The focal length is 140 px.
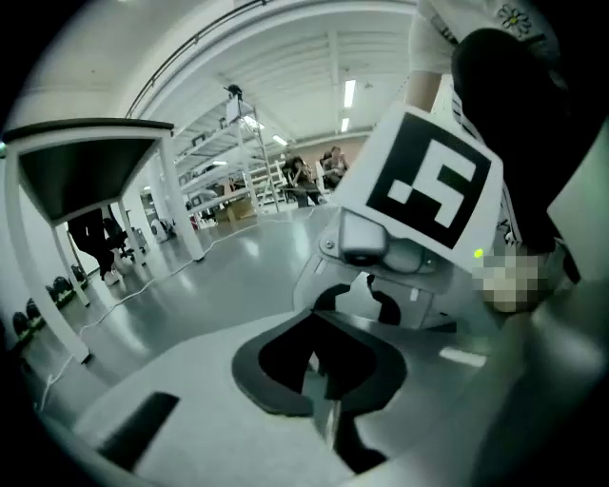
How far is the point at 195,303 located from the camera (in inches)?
13.33

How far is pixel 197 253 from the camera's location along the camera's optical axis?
0.633m

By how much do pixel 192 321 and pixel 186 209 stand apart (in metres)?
0.587

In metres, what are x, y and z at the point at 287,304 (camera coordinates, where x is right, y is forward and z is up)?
(-0.047, 0.304, -0.143)

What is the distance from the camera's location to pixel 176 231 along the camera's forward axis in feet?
6.654

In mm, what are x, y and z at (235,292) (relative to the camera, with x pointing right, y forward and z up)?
(-211, 375, -148)

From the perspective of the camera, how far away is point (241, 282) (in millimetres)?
422

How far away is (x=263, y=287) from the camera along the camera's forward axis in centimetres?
37.9

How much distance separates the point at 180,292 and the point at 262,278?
33.2cm

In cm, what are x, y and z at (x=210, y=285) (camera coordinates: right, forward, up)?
(-33.5, 42.4, -15.3)

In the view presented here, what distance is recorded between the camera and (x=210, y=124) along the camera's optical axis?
4.693 feet

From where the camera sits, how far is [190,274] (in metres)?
0.528

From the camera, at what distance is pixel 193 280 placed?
0.476 m

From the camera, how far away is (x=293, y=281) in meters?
0.387
